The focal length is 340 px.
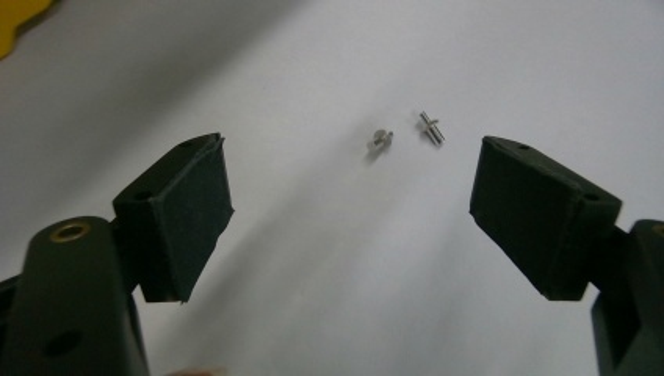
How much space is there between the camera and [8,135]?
0.14 metres

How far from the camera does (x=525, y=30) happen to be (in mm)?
193

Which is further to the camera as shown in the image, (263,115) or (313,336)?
(263,115)

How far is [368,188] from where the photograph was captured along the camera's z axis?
15.3 cm

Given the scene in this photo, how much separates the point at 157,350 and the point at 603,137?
0.760 ft

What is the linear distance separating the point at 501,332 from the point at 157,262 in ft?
0.45

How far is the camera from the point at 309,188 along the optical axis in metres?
0.15

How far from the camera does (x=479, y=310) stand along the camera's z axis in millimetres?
144

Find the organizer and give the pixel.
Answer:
[16,24]

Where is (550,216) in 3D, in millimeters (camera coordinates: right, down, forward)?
(51, 7, 79)

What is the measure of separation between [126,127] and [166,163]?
84 millimetres

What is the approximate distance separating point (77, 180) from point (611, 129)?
0.852 ft

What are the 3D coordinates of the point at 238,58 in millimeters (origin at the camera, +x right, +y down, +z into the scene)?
(-46, -63, 166)

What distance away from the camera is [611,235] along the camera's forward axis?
72mm

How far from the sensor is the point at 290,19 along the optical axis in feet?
0.58

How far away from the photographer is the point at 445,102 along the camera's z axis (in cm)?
17.0

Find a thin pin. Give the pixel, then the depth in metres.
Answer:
[431,127], 0.164 metres

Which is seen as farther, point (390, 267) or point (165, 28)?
point (165, 28)

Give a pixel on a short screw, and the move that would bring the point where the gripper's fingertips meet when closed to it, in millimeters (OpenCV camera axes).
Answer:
[379, 141], offset (18, -17, 52)

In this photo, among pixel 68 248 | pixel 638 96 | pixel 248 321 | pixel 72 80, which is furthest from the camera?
pixel 638 96
